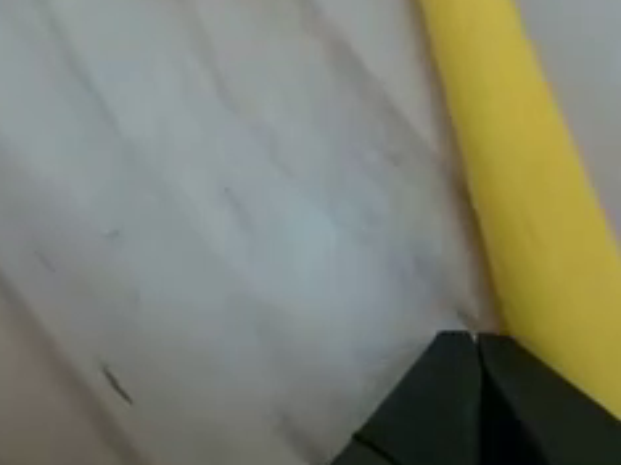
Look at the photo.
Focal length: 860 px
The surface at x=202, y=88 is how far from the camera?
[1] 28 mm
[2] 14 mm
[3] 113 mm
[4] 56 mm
[3] 113 mm
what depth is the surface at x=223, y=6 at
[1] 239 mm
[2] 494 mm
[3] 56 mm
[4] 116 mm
[4] 116 mm
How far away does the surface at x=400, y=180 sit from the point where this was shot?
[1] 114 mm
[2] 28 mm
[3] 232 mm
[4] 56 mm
[1] 114 mm
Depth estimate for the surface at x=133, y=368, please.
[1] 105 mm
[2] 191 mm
[1] 105 mm
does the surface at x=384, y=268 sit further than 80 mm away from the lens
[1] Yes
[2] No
[1] Yes
